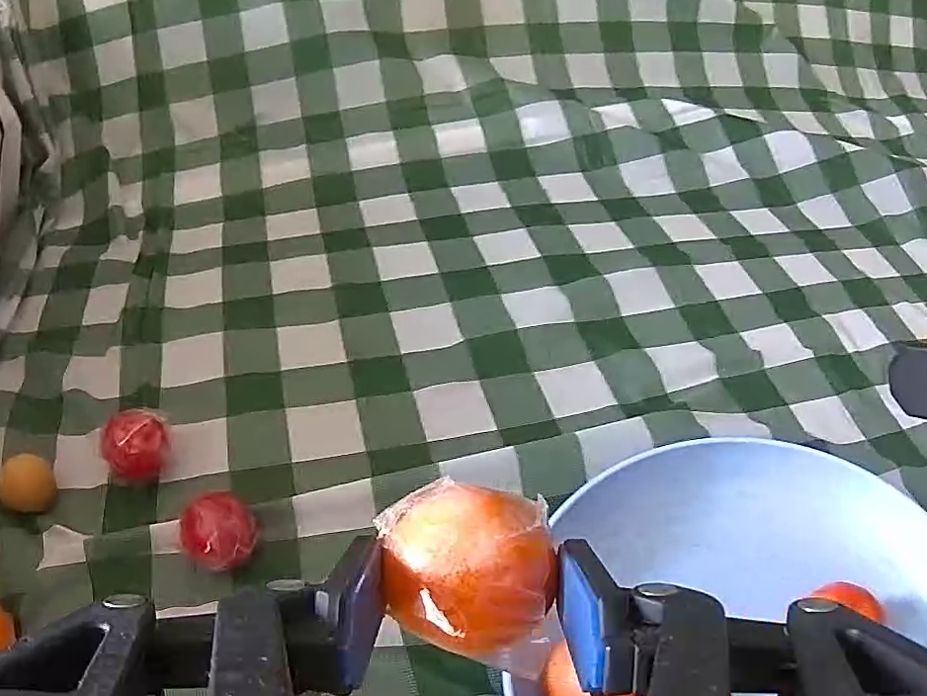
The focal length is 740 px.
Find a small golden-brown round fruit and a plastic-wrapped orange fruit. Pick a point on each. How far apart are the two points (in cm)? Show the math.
Small golden-brown round fruit: pixel (26, 483), depth ≈ 27.6 cm
Plastic-wrapped orange fruit: pixel (464, 555), depth ≈ 13.9 cm
Gap across the image ≈ 19.4 cm
Depth gap = 27.6 - 13.9 = 13.7 cm
Straight-line distance = sqrt(gap across the image^2 + depth gap^2) = sqrt(19.4^2 + 13.7^2) = 23.7 cm
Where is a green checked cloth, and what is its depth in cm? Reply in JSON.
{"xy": [525, 104], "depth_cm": 51.0}
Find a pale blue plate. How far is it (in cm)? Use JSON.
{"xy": [755, 523], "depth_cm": 29.4}
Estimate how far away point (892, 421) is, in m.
0.35
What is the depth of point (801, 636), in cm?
8.5
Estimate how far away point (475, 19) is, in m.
0.52
